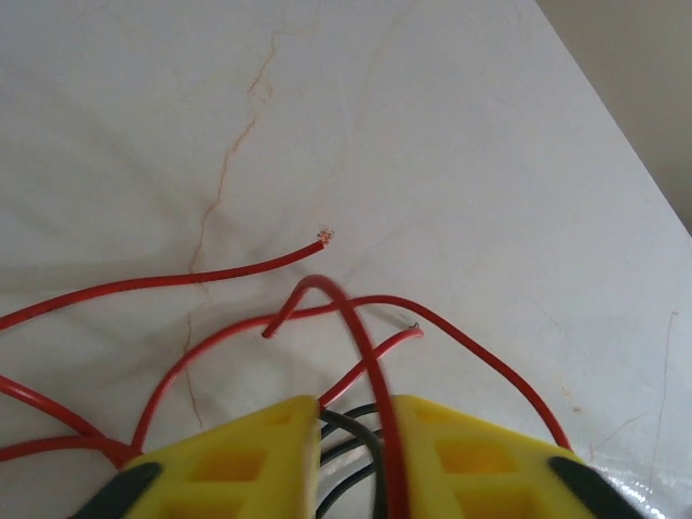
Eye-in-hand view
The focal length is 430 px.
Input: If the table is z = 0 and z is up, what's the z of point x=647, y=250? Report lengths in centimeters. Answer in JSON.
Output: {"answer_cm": 0.0}
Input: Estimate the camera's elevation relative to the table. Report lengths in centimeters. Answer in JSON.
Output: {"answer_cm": 14.5}
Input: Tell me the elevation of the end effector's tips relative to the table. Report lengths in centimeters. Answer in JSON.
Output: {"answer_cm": 5.8}
